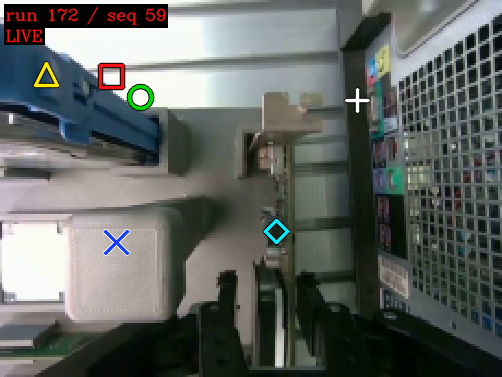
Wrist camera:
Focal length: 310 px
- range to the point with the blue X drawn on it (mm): 77
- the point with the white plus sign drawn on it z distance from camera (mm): 204
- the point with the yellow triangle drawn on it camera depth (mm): 73
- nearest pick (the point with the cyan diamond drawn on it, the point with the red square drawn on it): point with the cyan diamond drawn on it
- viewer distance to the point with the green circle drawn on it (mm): 221
